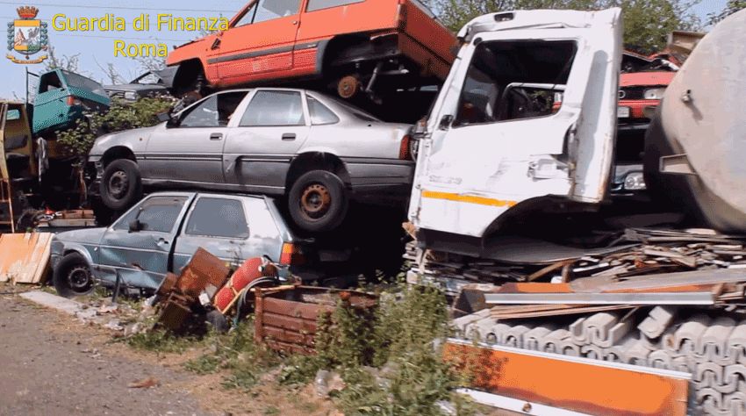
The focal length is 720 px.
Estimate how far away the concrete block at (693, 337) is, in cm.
363.7
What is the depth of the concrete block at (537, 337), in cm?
404.3
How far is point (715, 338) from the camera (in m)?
3.529
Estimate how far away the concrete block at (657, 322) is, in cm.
381.6
